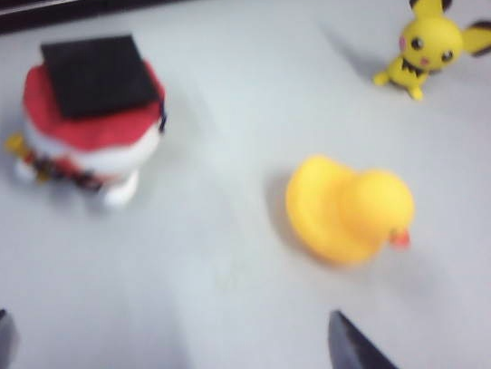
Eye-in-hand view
For alignment with the yellow duck seen at x=344, y=212, the direction of travel is right.
